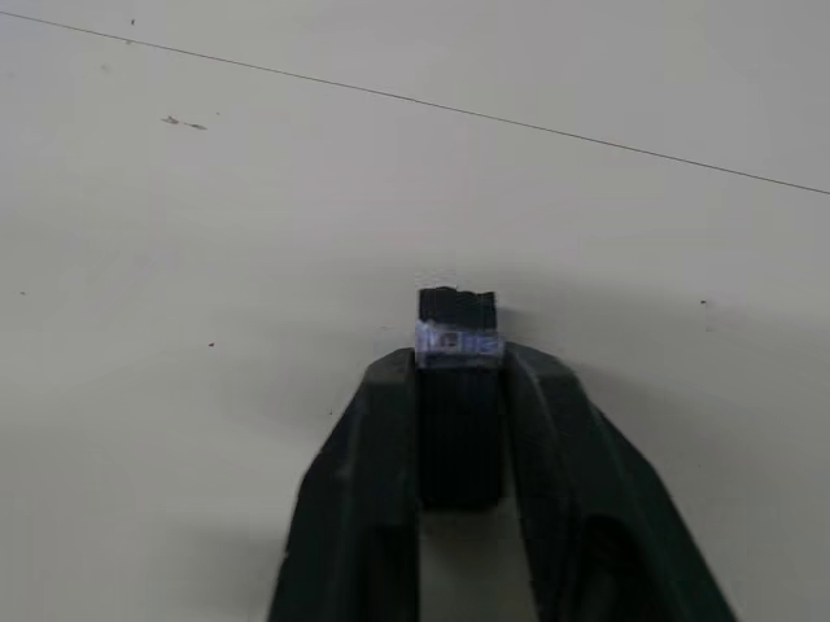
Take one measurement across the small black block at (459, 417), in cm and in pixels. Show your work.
Actual size ≈ 3.9 cm
Edges: (459, 292), (459, 508)
Size in pixels = 508 − 292 = 216 px
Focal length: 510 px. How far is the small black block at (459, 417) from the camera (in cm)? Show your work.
Distance = focal length × actual size ÷ size in pixels = 510 × 3.9 ÷ 216 = 9.2 cm
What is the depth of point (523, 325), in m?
0.109
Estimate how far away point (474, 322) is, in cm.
9.4
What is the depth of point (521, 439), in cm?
8.1
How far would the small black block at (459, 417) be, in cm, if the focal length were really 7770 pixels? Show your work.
Distance = focal length × actual size ÷ size in pixels = 7770 × 3.9 ÷ 216 = 140.3 cm
